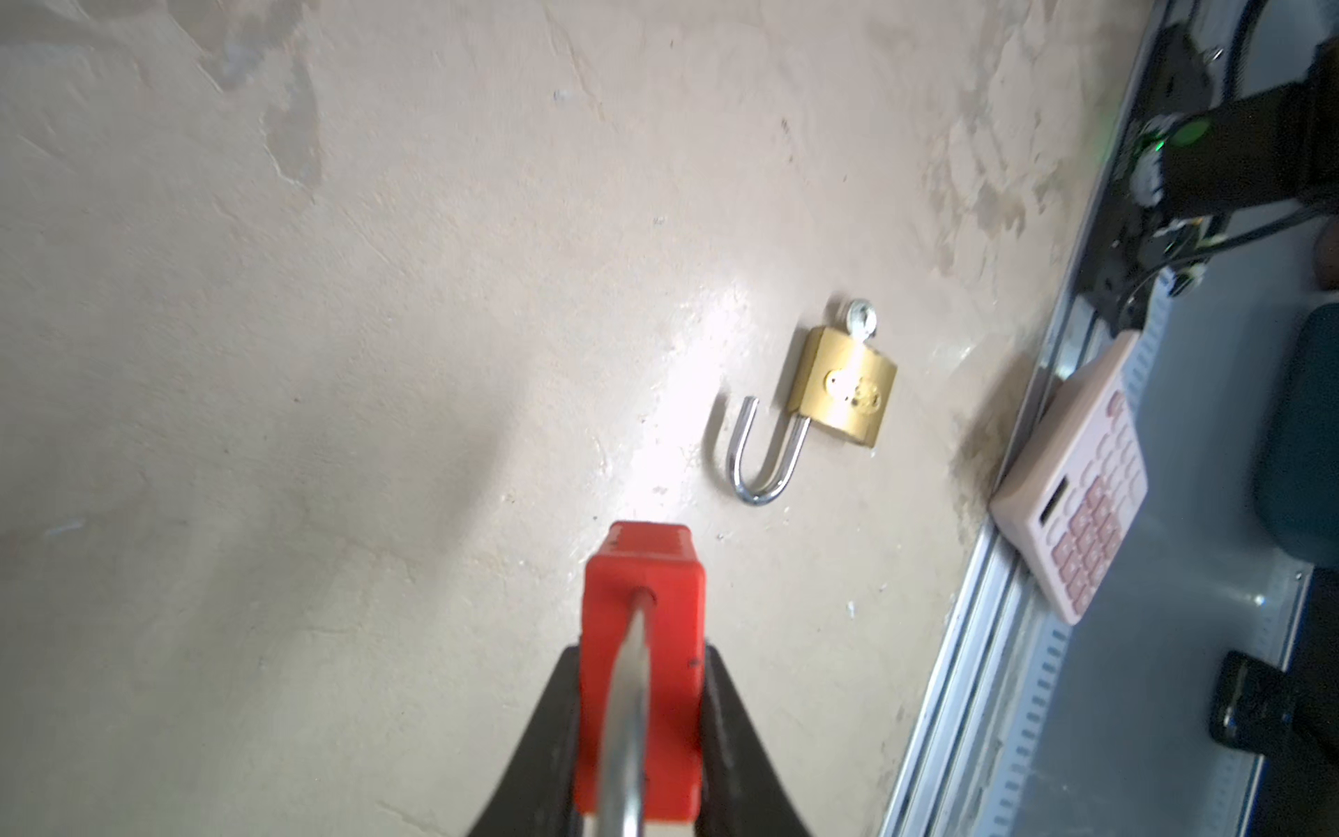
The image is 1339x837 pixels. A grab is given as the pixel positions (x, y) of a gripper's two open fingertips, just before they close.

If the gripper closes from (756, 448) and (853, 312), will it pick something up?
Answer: No

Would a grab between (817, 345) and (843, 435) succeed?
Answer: No

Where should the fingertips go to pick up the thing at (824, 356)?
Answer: [[809, 315], [850, 461]]

